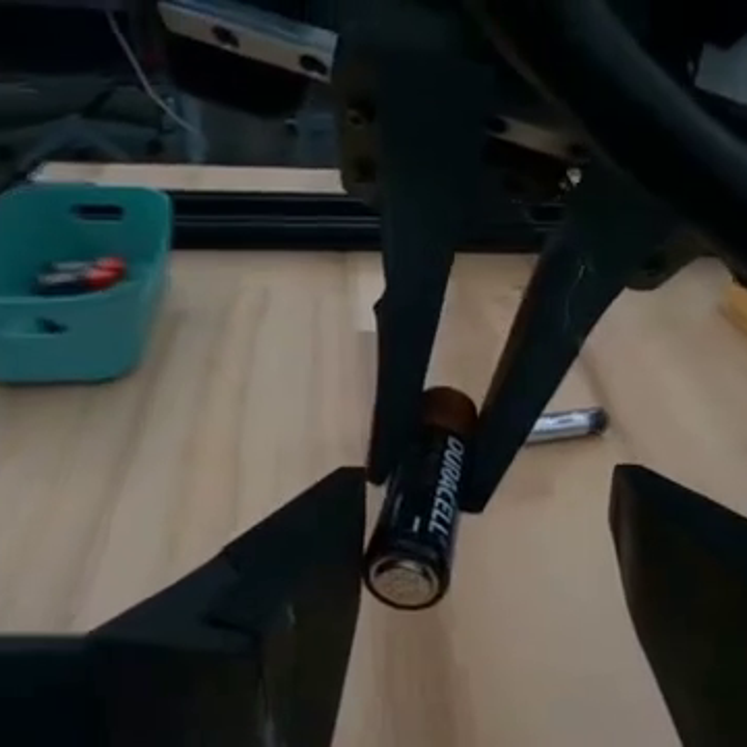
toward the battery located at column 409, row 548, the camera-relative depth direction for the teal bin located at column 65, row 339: closer
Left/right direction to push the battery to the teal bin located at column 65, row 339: left.
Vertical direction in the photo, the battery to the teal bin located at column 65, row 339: up.
